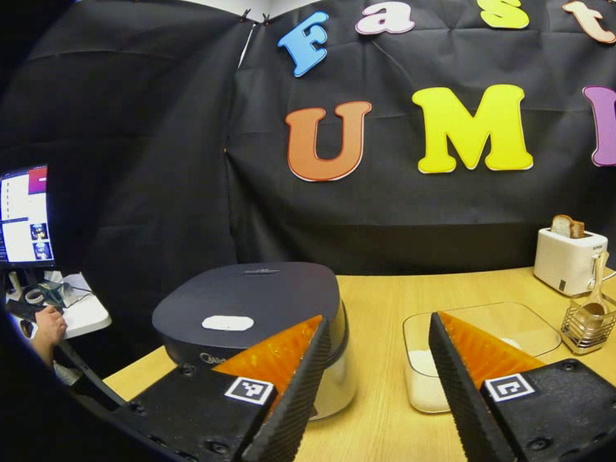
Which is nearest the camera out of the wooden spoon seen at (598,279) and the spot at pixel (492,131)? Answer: The wooden spoon seen at (598,279) is closer to the camera.
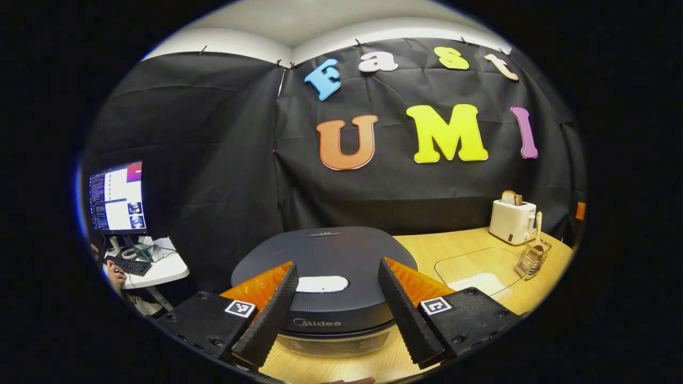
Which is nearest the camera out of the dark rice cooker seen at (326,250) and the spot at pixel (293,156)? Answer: The dark rice cooker seen at (326,250) is closer to the camera.
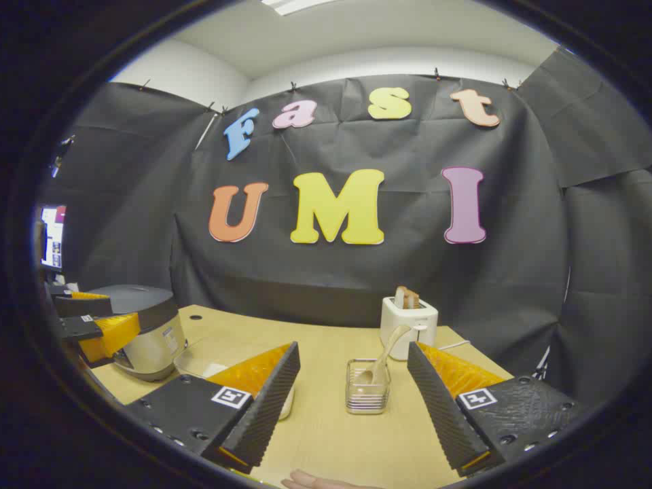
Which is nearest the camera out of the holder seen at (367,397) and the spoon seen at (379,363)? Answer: The holder is closer to the camera.
